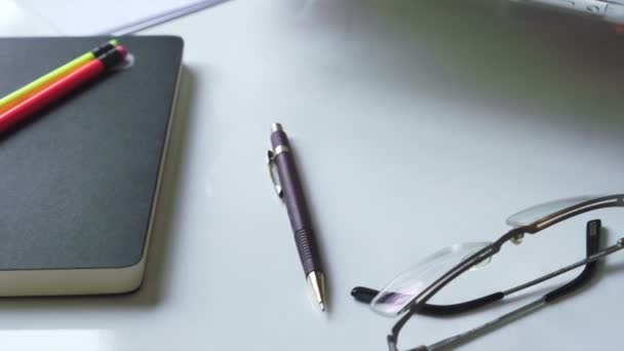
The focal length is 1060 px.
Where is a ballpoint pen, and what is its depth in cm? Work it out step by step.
Position in the image: (297, 211)
Opposite edges: (274, 123), (323, 310)
Span in the image = √((323 - 274)² + (310 - 123)²) = 193 px
Actual span ≈ 11.7 cm
Depth = focal length × actual span / span in the image = 1060 × 11.7 / 193 = 64.3 cm
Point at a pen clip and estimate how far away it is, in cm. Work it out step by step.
Position in the image: (273, 172)
Opposite edges: (269, 150), (279, 197)
Span in the image = √((279 - 269)² + (197 - 150)²) = 48 px
Actual span ≈ 3.1 cm
Depth = focal length × actual span / span in the image = 1060 × 3.1 / 48 = 68.5 cm
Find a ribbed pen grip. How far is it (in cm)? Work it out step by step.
Position in the image: (307, 250)
Opposite edges: (302, 228), (312, 270)
Span in the image = √((312 - 302)² + (270 - 228)²) = 43 px
Actual span ≈ 2.5 cm
Depth = focal length × actual span / span in the image = 1060 × 2.5 / 43 = 61.6 cm
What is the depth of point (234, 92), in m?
0.743
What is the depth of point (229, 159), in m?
0.689
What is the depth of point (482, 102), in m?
0.731
